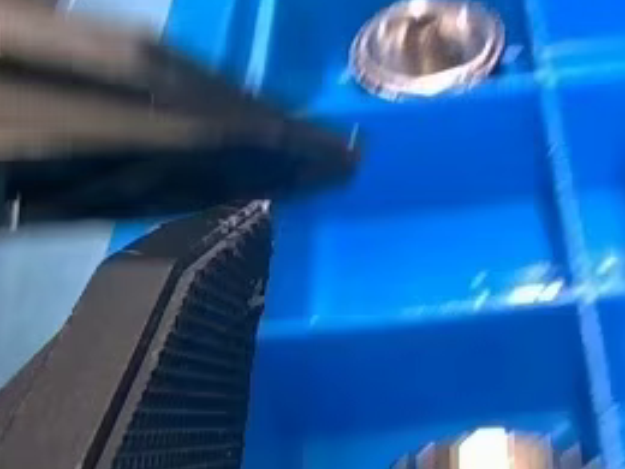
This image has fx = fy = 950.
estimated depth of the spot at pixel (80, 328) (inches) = 3
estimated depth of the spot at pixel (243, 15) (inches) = 7
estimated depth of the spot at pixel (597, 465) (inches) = 5
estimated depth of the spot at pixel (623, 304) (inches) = 6
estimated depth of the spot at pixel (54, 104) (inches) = 4
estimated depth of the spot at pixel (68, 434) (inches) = 3
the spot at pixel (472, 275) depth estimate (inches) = 7
